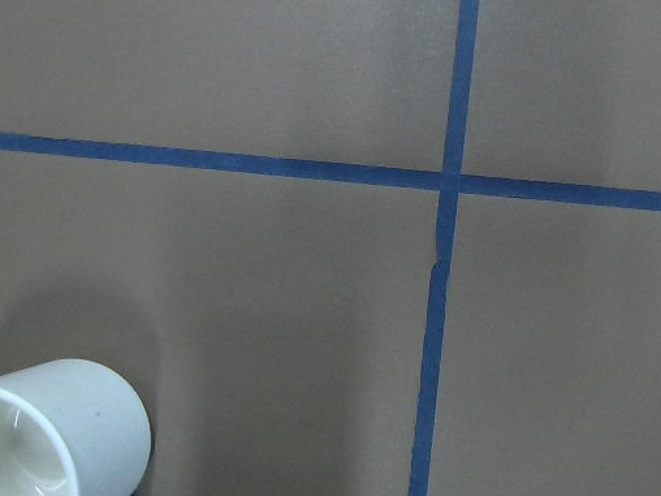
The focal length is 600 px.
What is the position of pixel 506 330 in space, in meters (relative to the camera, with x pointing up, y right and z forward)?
(-0.044, 0.093, 0.316)

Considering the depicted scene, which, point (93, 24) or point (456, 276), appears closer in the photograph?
point (456, 276)

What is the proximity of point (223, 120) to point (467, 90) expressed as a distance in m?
0.135

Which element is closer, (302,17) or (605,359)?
(605,359)

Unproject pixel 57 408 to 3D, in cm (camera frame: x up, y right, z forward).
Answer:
(-7.1, -12.1, 27.4)

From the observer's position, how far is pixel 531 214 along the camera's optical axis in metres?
0.314

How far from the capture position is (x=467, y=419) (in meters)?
0.318

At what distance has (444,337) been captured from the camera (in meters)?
0.320

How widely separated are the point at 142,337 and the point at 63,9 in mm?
192

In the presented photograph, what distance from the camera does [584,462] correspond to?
1.018 ft

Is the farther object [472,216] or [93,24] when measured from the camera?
[93,24]

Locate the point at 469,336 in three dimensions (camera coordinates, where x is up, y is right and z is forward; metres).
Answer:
(-0.047, 0.074, 0.318)

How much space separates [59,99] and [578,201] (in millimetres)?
293

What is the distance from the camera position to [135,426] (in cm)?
31.9

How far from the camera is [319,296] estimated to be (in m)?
0.328

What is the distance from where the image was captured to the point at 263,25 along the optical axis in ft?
1.092

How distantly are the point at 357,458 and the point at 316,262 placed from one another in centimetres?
10.8

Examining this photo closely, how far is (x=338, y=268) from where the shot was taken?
1.073ft

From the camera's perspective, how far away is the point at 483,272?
1.041 ft

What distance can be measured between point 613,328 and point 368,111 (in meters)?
0.173

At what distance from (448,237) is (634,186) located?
3.94 inches
